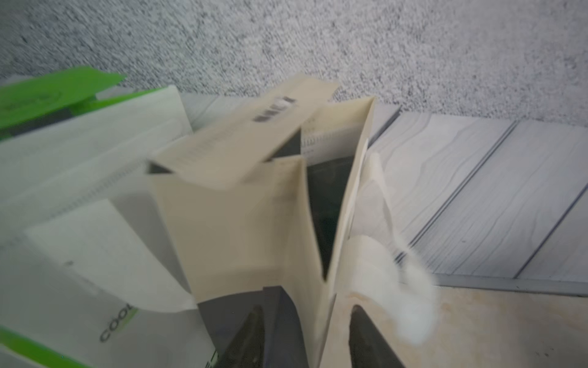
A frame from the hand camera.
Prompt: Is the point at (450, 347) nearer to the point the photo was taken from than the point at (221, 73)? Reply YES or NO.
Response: NO

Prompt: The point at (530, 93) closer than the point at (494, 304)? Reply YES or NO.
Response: YES

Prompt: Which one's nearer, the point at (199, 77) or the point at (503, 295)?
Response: the point at (199, 77)

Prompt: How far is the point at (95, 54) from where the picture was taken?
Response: ~0.167 m

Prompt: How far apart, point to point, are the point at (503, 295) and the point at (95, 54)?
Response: ~0.569 m

